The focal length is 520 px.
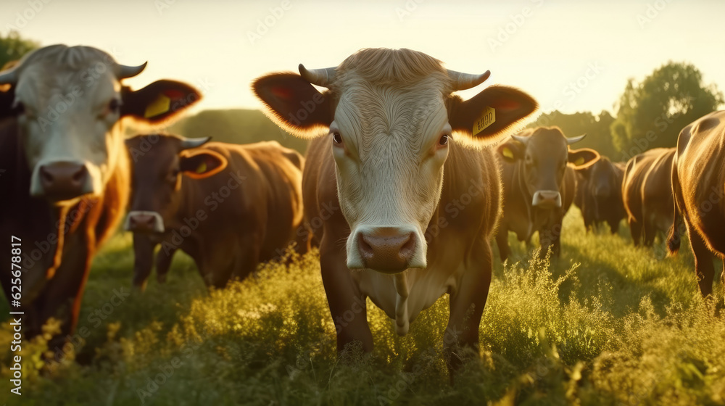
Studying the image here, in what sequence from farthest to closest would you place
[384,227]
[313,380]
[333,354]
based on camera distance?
[333,354] → [313,380] → [384,227]

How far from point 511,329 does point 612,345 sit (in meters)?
0.68

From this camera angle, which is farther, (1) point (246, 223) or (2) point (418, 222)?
(1) point (246, 223)

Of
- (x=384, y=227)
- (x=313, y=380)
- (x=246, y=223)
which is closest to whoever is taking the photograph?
(x=384, y=227)

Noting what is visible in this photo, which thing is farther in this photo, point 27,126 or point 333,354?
point 333,354

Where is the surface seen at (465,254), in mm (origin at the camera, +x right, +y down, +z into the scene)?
(692, 345, 3520)

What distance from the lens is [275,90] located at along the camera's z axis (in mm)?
3361

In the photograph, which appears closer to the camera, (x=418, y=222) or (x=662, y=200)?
(x=418, y=222)

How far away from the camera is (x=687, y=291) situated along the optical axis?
5668mm

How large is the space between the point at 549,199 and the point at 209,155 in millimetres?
5197

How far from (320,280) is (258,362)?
59.9 inches

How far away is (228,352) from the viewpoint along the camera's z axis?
3693 millimetres

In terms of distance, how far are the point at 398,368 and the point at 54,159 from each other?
2.36m

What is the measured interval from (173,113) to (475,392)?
2.88 m

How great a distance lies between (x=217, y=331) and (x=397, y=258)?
254cm

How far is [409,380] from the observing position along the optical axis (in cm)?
293

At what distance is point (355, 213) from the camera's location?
9.54ft

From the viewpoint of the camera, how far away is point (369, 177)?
2766 mm

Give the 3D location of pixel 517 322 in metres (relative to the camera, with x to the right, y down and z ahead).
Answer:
(1.17, 0.90, 3.93)

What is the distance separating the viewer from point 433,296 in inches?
138

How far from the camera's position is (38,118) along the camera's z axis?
3.12m

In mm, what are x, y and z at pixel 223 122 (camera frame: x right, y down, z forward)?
(-7333, -4270, 27562)

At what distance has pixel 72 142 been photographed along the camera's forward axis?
306cm
